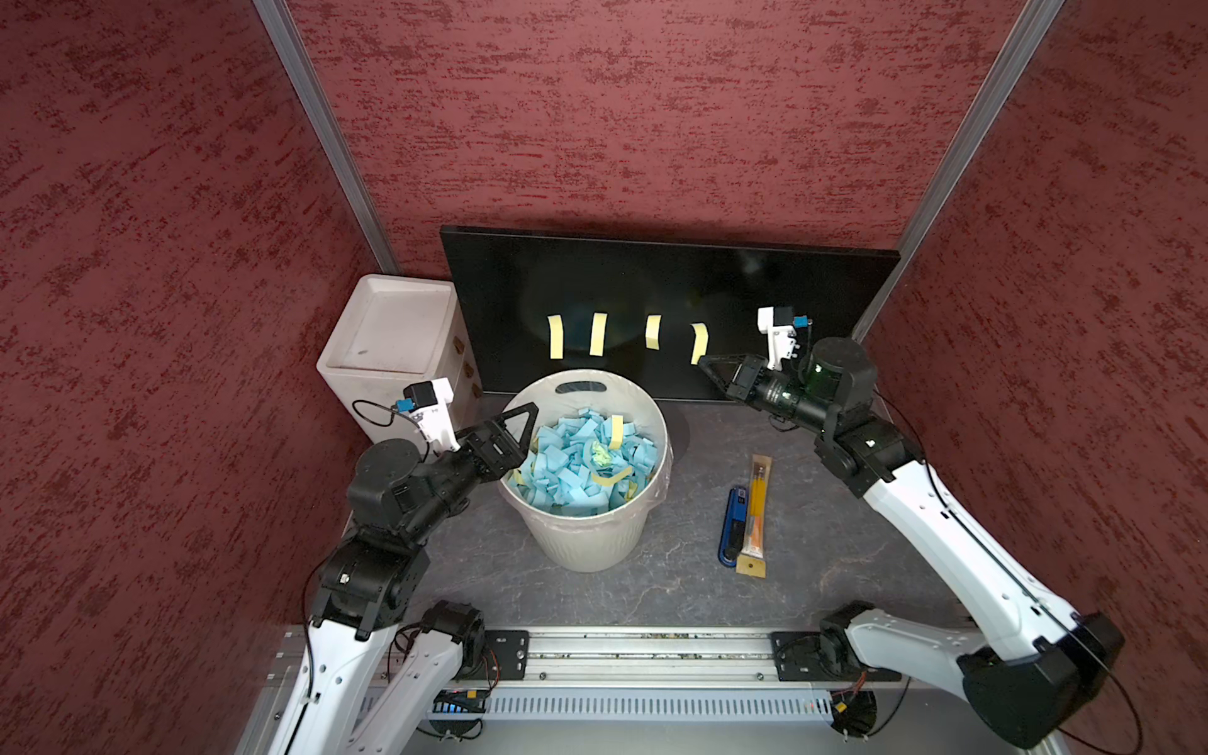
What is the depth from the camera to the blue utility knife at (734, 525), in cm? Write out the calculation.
Edges: (727, 565), (740, 485)
Real span ≈ 15.0 cm
Apparent span = √((740 − 727)² + (565 − 485)²) = 81 px
Focal length ≈ 460 px
Distance from the camera = focal length × real span / apparent span = 460 × 15.0 / 81 = 85.2 cm
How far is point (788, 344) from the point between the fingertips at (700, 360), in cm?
12.5
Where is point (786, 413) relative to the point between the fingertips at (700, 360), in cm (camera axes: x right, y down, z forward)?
9.4, 7.0, -9.2
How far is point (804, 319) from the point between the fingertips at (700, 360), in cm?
15.3
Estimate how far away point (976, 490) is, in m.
0.858
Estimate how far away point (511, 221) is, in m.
1.010
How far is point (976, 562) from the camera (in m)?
0.428
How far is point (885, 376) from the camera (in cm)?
115.1
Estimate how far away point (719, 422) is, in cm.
105.5
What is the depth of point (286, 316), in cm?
76.4
